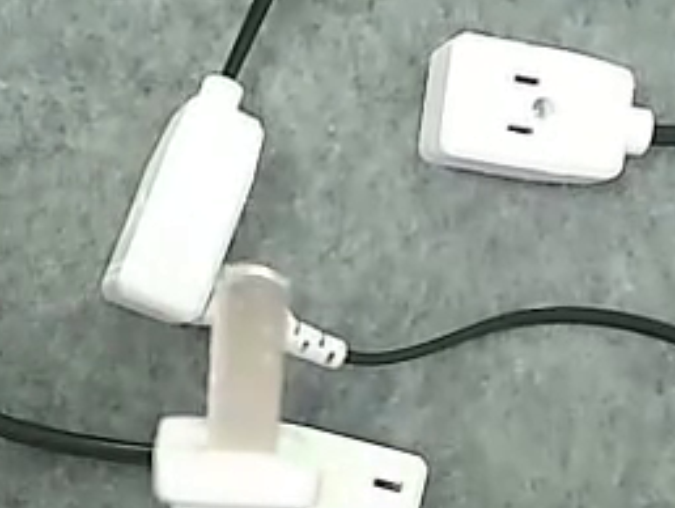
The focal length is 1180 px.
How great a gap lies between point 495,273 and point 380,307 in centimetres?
3.3

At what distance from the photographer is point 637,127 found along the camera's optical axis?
30.6 cm

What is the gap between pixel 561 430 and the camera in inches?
12.30

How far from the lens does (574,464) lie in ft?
1.02

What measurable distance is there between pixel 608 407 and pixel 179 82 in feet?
0.46

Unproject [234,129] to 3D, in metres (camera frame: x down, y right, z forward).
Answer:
(-0.028, -0.023, 0.270)

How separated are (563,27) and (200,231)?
0.393ft

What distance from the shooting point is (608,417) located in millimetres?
316

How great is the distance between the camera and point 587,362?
12.43 inches

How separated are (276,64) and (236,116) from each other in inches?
1.37

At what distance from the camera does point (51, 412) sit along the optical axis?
0.28 meters

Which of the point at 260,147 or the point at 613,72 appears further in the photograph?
the point at 613,72

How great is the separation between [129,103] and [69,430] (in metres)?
0.08

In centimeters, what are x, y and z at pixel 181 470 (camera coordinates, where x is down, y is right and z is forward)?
(2.0, -1.5, 11.0)

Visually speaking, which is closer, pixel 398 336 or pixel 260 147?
pixel 260 147

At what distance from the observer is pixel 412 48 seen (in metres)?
0.31

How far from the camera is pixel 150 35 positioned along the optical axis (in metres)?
0.29

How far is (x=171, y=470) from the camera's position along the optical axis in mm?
110

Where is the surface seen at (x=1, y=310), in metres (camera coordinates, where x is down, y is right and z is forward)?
(0.013, -0.080, 0.279)

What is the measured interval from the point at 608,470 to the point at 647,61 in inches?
4.33
